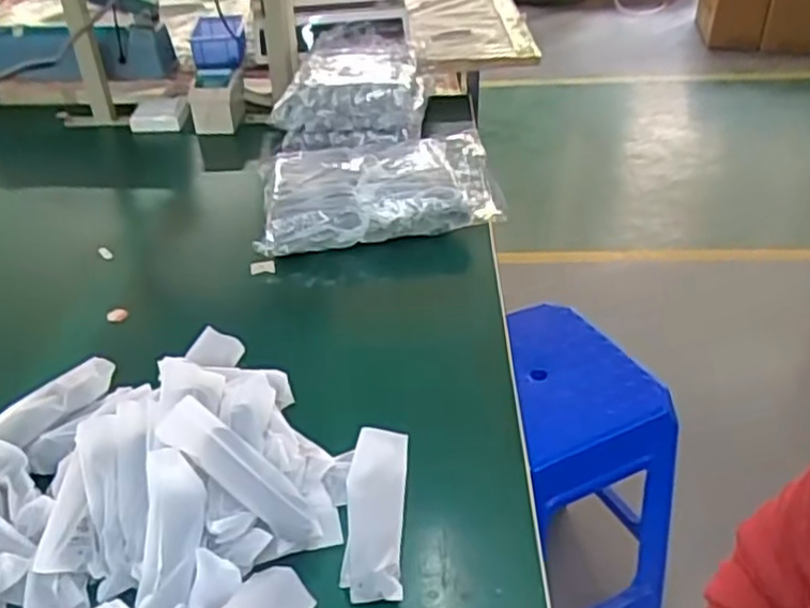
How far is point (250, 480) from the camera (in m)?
0.615
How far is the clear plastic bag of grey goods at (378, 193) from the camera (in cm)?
107.5
